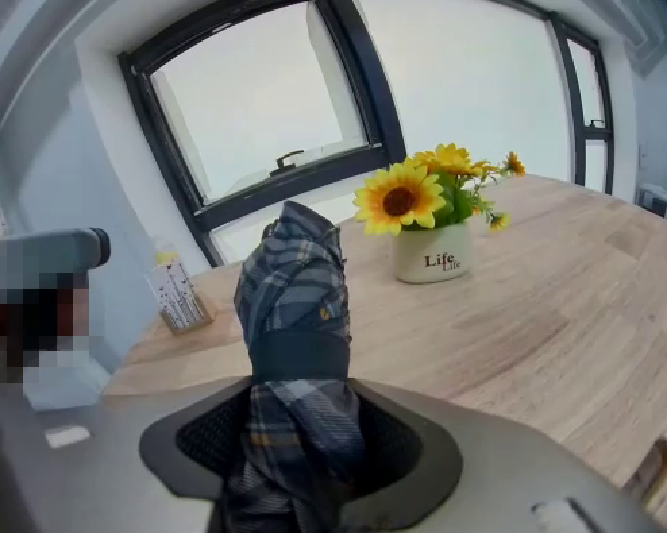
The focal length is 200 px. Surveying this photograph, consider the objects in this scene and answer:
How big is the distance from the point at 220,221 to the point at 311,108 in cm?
61.9

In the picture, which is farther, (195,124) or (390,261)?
(195,124)

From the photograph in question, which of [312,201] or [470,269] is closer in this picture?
[470,269]

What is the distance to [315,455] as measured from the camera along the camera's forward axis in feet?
0.221

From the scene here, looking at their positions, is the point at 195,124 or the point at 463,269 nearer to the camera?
the point at 463,269

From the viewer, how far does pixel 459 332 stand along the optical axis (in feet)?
0.665

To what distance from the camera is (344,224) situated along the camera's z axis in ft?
1.980

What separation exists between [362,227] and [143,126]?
951 mm

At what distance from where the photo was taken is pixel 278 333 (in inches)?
3.55

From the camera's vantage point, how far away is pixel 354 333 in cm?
24.2

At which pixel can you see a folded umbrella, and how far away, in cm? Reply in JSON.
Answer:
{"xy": [296, 342], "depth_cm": 9.0}

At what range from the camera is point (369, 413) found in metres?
0.081

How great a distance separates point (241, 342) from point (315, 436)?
24.9 cm

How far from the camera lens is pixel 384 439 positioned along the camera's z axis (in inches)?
2.77

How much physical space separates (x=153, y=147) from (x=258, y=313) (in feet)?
3.198

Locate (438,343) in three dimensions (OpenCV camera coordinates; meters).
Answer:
(0.113, 0.079, 0.200)

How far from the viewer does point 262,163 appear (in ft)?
2.607

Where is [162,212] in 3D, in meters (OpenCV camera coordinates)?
(-0.625, -0.214, 0.586)
